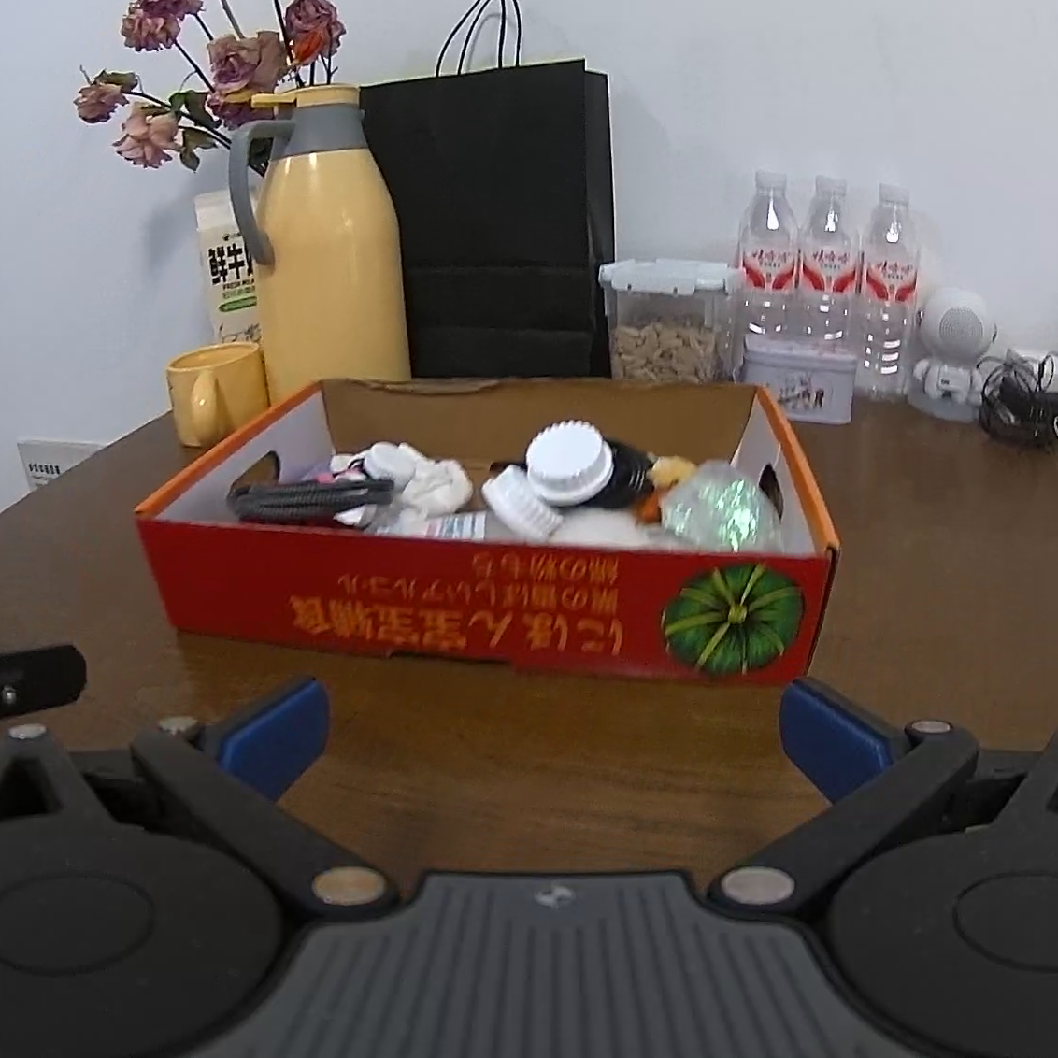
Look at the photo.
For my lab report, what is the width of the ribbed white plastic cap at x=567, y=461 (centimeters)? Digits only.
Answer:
4.1
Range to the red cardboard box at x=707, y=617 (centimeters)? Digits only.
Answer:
28.2
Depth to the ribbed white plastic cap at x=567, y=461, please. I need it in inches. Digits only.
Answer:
12.8
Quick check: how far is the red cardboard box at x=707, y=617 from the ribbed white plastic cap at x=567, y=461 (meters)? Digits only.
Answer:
0.099
